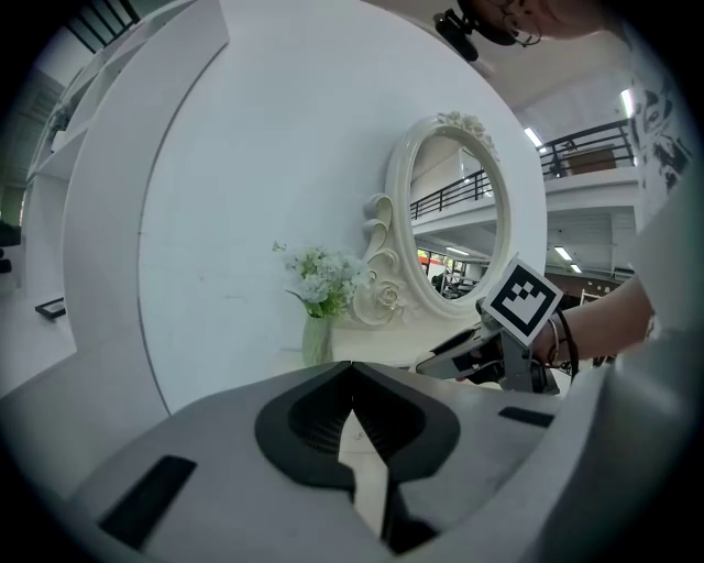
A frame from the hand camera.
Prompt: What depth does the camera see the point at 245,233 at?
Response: 14.0 inches

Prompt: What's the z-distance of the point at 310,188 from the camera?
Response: 14.5 inches

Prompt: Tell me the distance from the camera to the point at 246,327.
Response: 15.1 inches

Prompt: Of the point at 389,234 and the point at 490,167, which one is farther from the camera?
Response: The point at 490,167

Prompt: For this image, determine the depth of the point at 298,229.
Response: 15.0 inches

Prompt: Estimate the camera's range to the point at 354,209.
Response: 15.7 inches

